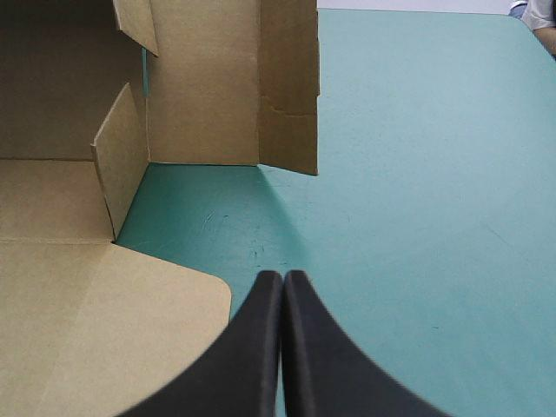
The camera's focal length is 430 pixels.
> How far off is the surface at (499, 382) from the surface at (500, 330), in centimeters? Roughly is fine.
About 4 cm
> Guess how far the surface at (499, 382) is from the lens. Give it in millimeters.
About 256 mm
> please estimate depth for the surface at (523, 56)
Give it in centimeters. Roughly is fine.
About 58 cm
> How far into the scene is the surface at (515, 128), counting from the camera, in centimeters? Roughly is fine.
About 45 cm
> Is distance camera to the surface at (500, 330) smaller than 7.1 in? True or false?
False
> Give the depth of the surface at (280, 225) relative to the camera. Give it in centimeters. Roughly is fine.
About 34 cm
